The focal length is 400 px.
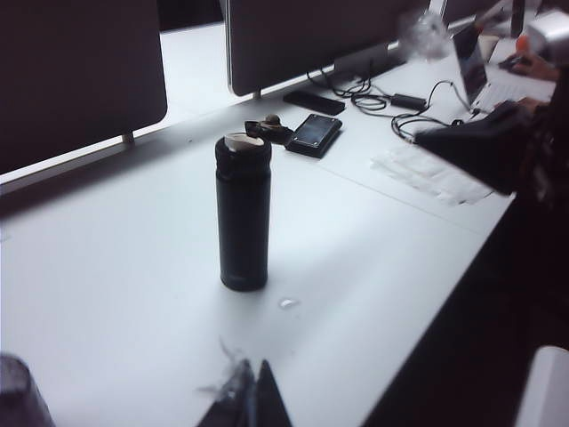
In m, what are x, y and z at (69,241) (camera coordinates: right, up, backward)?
(-0.323, -0.039, -0.589)

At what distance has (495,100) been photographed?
1191 millimetres

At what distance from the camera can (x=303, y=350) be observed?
18.26 inches

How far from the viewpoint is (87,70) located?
2.312 ft

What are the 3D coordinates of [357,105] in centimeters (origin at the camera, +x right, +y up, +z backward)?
(17.8, 29.6, -109.6)

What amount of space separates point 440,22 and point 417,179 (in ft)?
3.219

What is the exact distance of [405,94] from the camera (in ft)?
3.917

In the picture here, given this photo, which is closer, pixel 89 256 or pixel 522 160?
pixel 522 160

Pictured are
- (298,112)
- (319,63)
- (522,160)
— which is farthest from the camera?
(319,63)

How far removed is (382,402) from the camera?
421mm

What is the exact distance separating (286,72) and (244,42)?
18.7 cm

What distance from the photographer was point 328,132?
88.3 centimetres

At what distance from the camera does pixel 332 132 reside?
35.16 inches

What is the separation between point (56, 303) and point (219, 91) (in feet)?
2.540

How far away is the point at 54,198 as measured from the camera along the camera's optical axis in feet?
2.201

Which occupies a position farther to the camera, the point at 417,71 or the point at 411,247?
the point at 417,71

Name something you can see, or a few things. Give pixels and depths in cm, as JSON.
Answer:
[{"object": "thermos", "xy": [243, 213], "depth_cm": 45.1}, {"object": "phone", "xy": [313, 132], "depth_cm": 87.9}]

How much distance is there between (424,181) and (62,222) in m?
0.638
